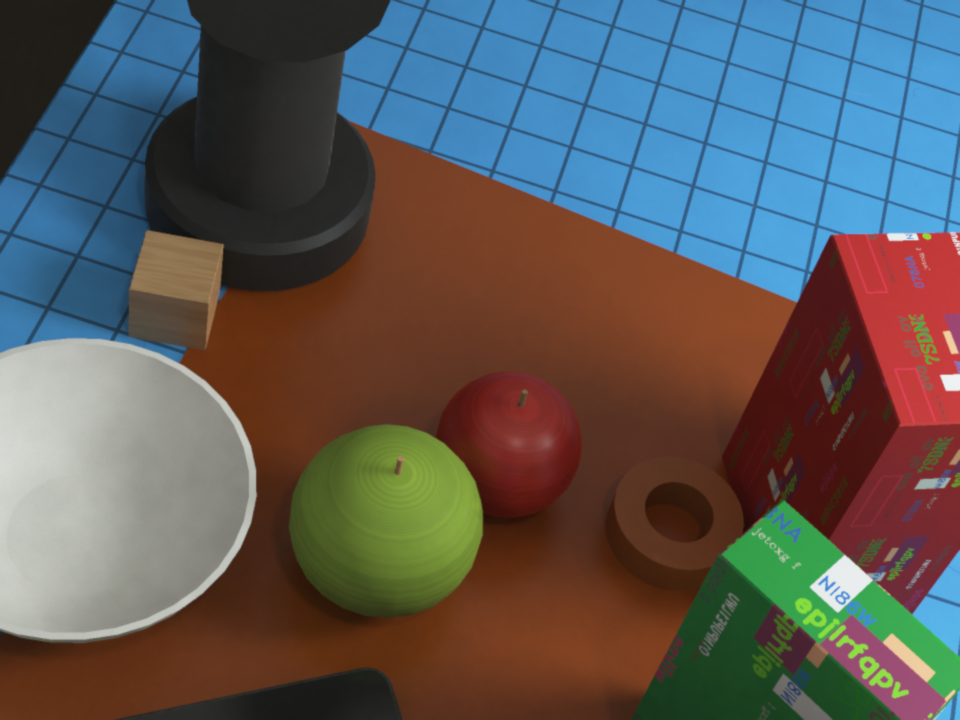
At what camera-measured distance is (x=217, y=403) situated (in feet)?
2.501

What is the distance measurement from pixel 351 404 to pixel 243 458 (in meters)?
0.092

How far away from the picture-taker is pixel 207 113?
0.812 m

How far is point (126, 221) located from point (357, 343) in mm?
132

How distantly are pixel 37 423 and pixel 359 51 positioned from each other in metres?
0.306

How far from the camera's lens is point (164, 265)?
81.5 cm

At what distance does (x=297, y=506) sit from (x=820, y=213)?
370 millimetres

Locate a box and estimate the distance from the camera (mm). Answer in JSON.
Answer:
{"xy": [865, 410], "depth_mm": 691}

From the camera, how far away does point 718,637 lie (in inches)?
25.53

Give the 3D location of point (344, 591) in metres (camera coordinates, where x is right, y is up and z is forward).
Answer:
(-0.055, -0.094, 0.724)

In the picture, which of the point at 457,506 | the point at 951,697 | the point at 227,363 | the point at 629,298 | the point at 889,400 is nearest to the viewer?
the point at 951,697

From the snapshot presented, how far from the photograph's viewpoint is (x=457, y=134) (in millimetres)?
947

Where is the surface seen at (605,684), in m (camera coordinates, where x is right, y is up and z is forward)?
(0.054, -0.140, 0.764)

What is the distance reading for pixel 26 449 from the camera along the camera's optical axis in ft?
2.542

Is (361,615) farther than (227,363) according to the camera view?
No

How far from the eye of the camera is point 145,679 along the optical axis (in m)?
0.730

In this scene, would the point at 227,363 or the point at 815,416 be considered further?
the point at 227,363

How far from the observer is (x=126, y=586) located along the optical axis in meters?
0.749
